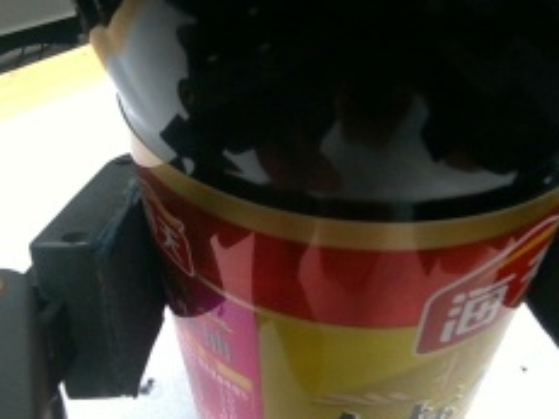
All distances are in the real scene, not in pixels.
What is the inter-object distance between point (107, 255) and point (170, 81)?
0.033 meters

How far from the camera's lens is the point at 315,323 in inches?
2.61

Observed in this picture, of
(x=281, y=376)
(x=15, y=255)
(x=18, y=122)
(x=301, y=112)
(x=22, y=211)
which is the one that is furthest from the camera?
(x=18, y=122)

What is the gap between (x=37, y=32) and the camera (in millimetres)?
1633

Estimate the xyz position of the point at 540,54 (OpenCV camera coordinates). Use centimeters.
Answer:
(2.3, -1.4, 4.5)

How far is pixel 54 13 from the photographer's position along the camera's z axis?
1564 millimetres

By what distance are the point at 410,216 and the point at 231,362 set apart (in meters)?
0.038

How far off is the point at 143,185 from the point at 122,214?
1.1 cm

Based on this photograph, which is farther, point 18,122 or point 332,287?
point 18,122

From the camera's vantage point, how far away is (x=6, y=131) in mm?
301

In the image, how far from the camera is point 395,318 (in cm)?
6.5

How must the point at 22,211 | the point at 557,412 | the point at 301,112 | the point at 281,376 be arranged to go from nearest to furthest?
the point at 301,112 < the point at 281,376 < the point at 557,412 < the point at 22,211

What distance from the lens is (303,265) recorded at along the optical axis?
0.200 ft

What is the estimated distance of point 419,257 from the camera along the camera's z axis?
0.195ft

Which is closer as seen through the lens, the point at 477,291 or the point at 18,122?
the point at 477,291

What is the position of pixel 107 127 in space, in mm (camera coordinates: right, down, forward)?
(-97, -46, 305)

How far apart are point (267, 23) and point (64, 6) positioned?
1.748m

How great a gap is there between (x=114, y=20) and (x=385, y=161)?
2.9 centimetres

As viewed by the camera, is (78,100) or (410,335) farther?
(78,100)

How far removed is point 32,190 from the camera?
0.855ft

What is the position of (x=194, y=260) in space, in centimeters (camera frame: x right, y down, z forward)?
(-1.1, 0.7, 6.9)

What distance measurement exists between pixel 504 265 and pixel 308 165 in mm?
30

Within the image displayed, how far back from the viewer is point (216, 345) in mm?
78
